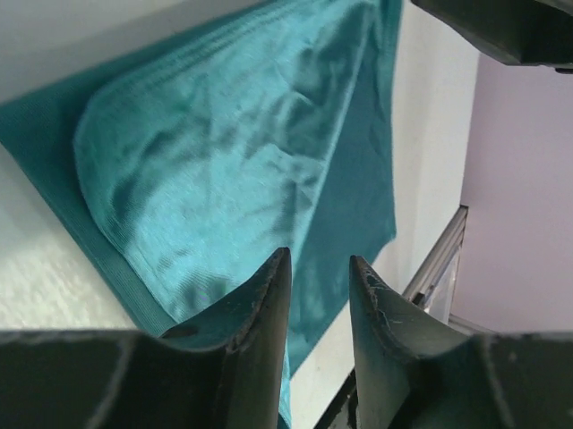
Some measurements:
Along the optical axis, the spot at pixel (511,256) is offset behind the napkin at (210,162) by 19 inches.
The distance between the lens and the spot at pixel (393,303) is 4 inches.
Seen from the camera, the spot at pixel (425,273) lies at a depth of 21 inches.
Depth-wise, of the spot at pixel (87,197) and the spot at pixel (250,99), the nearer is the spot at pixel (87,197).
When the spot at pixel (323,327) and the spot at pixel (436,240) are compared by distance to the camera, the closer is the spot at pixel (323,327).
